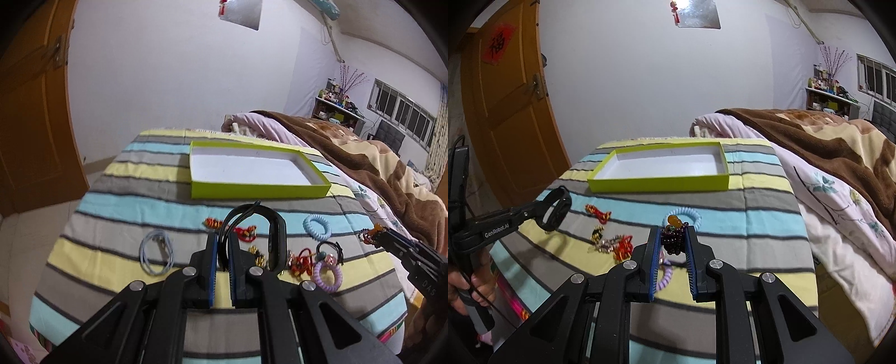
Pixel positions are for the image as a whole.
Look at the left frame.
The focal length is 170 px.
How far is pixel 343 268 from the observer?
19.4cm

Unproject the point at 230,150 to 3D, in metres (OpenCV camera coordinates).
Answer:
(0.019, -0.094, 0.384)

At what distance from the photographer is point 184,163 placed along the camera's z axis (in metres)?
0.34

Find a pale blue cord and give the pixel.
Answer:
[156,252]

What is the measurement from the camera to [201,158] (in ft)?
1.20

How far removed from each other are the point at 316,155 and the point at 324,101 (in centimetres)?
212.4

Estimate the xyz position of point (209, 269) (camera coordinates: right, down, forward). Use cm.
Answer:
(-0.6, 3.9, 8.0)

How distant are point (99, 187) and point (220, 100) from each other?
1.34 m

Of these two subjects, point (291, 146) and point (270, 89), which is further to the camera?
point (270, 89)

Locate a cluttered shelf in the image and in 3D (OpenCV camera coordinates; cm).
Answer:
(336,109), at (165.7, -120.0, 186.2)

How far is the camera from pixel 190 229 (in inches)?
8.77

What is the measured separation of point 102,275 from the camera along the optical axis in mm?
145

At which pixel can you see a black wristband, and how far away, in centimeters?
(276, 238), 12.7 centimeters

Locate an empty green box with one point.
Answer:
(260, 190)

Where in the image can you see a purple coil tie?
[327, 273]

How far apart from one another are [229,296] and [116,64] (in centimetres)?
130.5

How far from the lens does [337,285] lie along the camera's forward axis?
0.553 ft

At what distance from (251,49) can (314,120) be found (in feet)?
2.81

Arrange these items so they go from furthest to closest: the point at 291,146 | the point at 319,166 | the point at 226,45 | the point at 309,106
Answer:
1. the point at 309,106
2. the point at 226,45
3. the point at 291,146
4. the point at 319,166

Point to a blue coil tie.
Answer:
(318, 227)

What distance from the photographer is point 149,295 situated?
63mm

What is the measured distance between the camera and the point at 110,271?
0.15m

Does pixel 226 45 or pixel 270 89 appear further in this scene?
pixel 270 89
